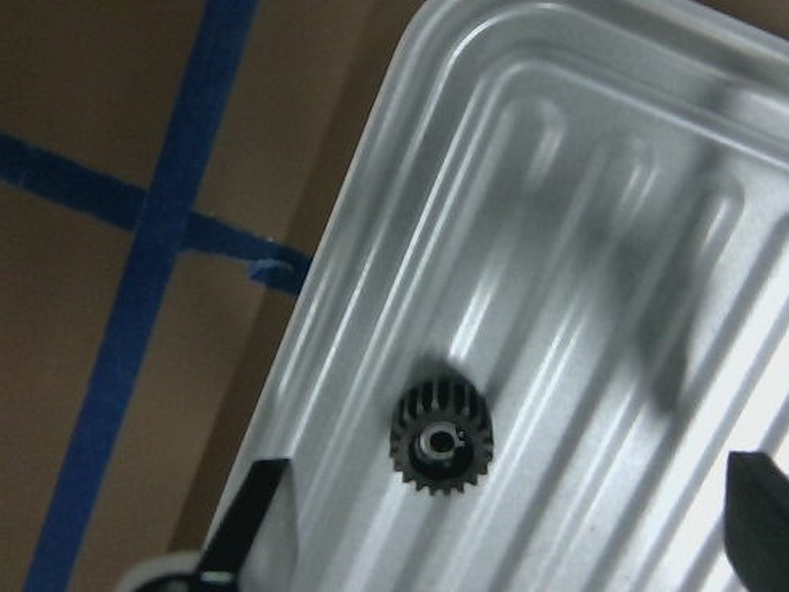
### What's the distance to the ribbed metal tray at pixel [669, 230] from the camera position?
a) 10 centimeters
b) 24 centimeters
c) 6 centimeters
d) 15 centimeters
d

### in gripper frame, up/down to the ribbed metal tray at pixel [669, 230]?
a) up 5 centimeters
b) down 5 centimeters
a

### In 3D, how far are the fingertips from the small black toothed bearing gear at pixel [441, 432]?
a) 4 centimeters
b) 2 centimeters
b

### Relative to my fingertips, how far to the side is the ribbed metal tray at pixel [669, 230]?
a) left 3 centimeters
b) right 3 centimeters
b

